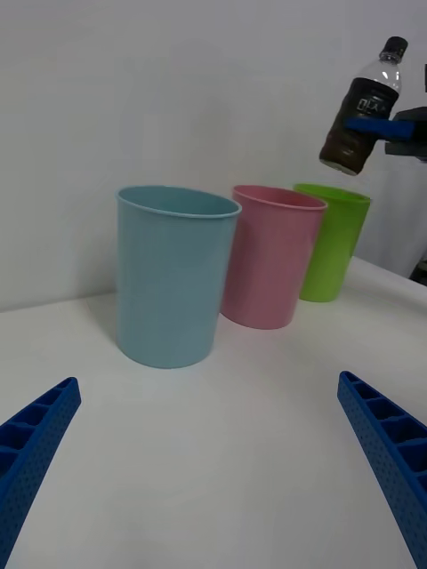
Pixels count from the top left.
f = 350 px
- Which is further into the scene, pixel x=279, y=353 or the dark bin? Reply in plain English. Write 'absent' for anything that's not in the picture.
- absent
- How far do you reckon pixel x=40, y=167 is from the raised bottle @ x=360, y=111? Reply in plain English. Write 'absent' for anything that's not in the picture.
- Approximately 17.0 in.
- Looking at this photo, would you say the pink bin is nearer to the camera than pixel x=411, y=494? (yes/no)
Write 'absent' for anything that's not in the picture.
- no
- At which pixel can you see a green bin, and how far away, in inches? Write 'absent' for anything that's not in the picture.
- x=334, y=240, 25.1 in
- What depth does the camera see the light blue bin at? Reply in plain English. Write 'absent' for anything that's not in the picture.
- 15.8 in.
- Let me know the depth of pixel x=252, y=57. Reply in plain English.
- Somewhere near 23.3 in.
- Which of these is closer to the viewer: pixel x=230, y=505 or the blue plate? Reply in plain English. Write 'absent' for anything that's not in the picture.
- absent
